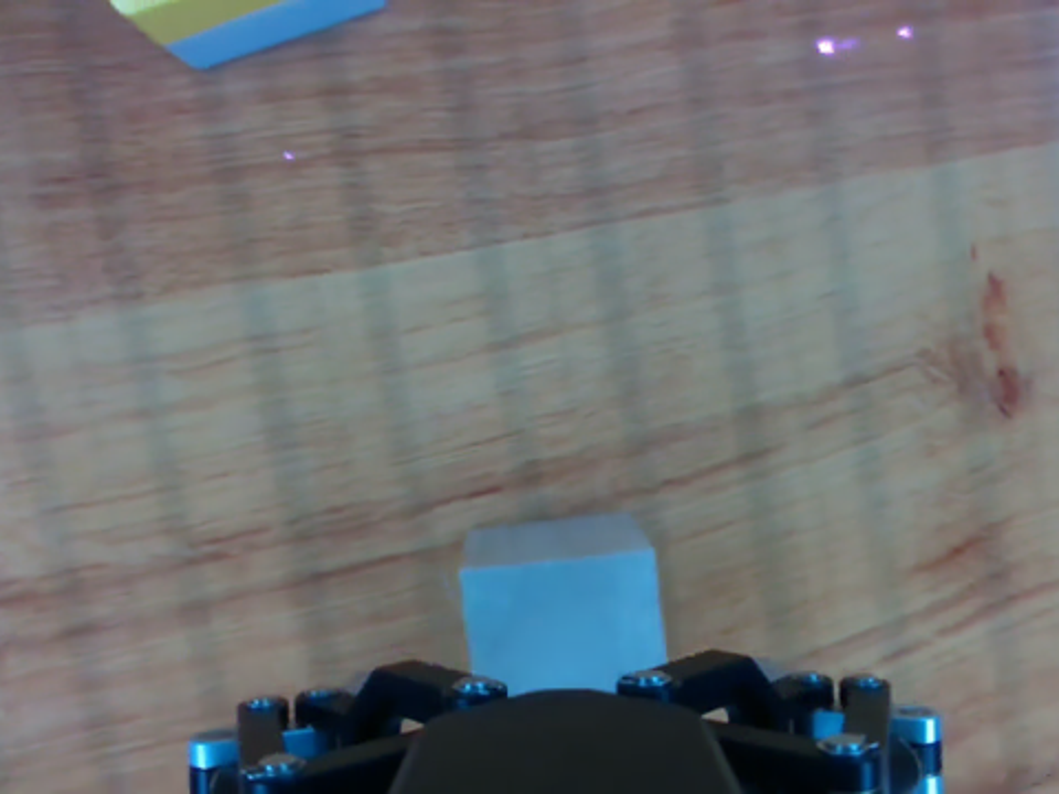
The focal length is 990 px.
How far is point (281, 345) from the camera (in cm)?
34.0
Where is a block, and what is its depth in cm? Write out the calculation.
Location: (563, 614)
Edge pixels: (464, 618), (659, 596)
Span in pixels = sqrt((659 - 464)^2 + (618 - 596)^2) = 196 px
Actual span: about 5.5 cm
Depth = focal length * actual span / span in pixels = 990 * 5.5 / 196 = 27.8 cm
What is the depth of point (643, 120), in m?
0.341
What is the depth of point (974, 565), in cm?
36.4
